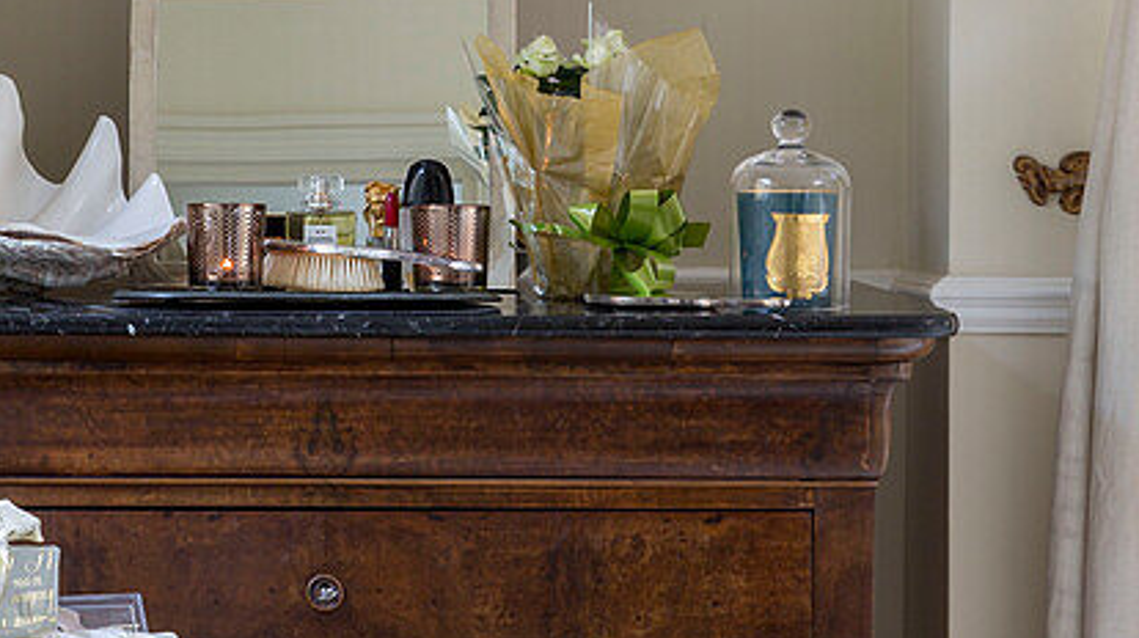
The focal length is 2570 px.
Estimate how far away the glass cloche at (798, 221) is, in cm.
255.5
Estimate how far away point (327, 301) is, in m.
2.473
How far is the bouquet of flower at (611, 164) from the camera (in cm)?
259.0
